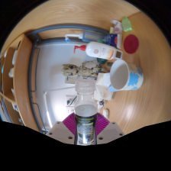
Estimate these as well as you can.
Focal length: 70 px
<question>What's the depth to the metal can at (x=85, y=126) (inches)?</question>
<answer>4 in from the camera.</answer>
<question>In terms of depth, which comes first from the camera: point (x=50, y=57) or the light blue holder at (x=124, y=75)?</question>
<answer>Should be the light blue holder at (x=124, y=75).</answer>
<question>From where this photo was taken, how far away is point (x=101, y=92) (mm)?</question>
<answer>It's roughly 307 mm from the lens.</answer>
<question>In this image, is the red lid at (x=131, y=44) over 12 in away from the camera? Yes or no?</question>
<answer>No</answer>
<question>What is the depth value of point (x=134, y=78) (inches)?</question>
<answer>5 in.</answer>
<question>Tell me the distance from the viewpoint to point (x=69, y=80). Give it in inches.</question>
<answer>Looks like 17 in.</answer>
